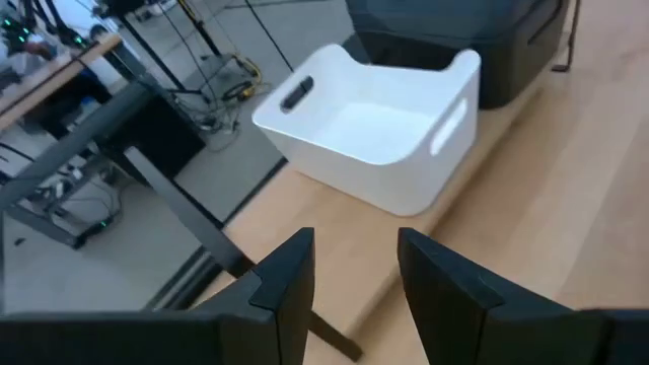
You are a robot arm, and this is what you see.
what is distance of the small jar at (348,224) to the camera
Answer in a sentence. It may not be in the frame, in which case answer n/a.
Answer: n/a
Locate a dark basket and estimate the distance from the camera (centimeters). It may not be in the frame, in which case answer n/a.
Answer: (457,41), 29.6 cm
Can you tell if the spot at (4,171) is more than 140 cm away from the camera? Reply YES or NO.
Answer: YES
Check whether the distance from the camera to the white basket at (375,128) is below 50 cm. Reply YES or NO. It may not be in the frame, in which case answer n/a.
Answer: YES
